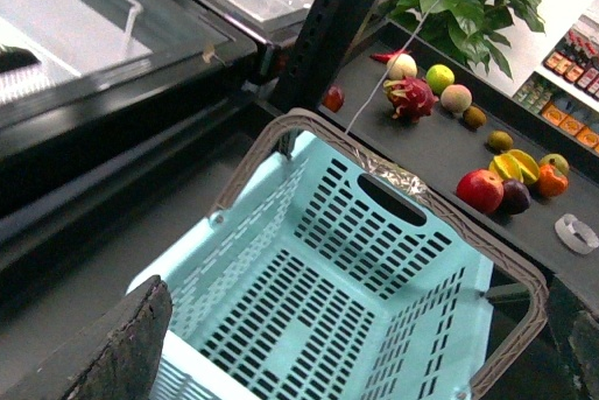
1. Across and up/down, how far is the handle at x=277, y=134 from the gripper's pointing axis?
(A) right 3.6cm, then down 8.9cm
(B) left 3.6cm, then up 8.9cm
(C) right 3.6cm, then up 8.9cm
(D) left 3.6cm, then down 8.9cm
D
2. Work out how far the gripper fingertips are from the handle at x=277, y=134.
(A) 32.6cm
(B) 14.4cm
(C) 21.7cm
A
